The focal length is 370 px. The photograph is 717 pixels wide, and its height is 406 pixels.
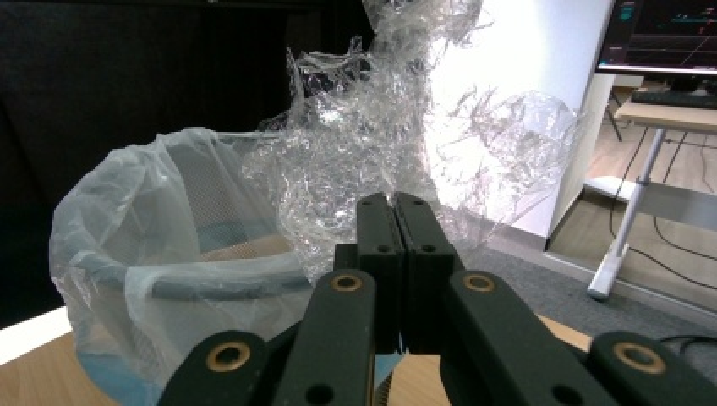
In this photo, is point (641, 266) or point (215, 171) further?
point (641, 266)

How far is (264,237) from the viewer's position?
37.5 cm

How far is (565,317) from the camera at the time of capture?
4.459ft

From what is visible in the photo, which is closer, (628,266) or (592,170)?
(628,266)

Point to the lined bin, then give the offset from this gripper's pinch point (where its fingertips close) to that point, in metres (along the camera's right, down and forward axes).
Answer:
(171,254), offset (-0.163, 0.036, 0.191)

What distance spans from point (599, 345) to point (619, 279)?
1842mm

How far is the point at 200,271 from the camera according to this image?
0.166 m

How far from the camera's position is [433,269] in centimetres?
7.9

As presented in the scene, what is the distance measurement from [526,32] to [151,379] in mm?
1696

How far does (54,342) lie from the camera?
474 mm

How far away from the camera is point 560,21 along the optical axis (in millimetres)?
1406

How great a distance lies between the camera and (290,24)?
1.349 m

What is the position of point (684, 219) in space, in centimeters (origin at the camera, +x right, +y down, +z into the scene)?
(130.0, 6.6, 145.4)

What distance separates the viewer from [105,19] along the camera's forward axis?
3.166 feet

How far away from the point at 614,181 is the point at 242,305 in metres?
2.635

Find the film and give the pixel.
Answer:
(398, 127)

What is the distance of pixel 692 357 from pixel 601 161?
1801mm

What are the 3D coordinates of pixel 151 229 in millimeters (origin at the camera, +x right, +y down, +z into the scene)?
(-161, 21, 286)

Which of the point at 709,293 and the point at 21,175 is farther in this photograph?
the point at 709,293
